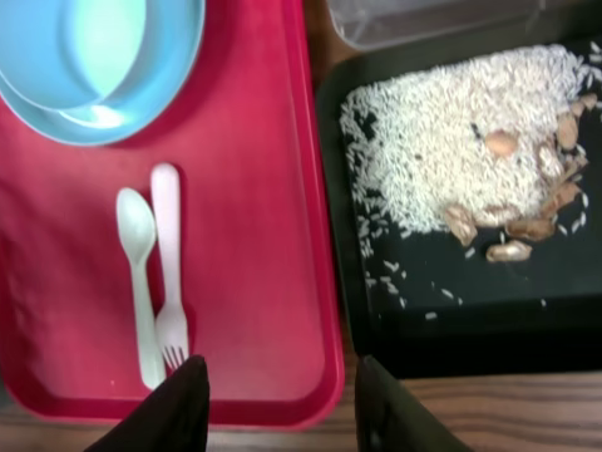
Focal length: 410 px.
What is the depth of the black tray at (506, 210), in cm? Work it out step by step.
Physical size ≈ 19.0 cm
Endpoints: (499, 25), (513, 372)
Size in pixels = √((513 − 499)² + (372 − 25)²) = 347 px
Distance = focal length × physical size ÷ size in pixels = 410 × 19.0 ÷ 347 = 22.4 cm
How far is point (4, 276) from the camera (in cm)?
35.2
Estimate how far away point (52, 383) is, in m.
0.357
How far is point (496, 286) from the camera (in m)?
0.253
